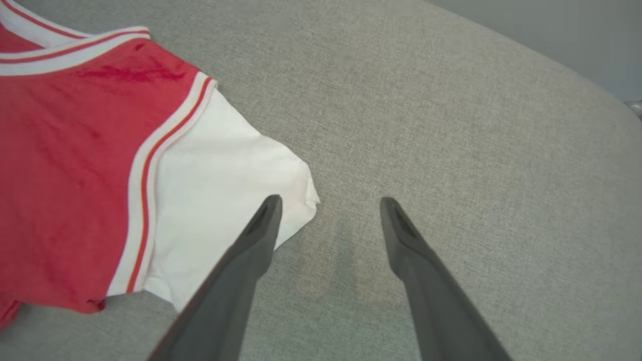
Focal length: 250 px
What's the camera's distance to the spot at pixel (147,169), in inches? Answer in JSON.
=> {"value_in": 6.7}
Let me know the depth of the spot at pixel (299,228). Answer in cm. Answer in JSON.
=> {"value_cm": 17.3}
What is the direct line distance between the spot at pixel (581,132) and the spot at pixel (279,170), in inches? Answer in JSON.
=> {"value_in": 11.2}
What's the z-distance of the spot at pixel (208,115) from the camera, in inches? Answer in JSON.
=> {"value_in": 7.1}
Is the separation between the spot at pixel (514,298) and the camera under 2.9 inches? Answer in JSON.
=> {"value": false}
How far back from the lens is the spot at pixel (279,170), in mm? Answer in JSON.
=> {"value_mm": 176}
